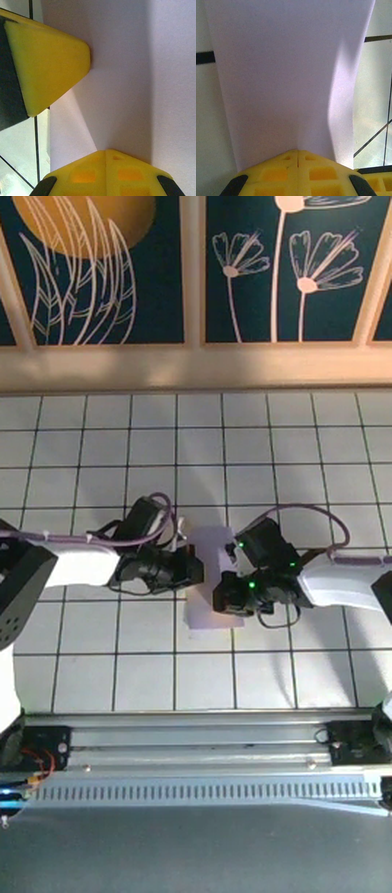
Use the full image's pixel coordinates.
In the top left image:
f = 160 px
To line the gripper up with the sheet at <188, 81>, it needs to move 3.1cm right.
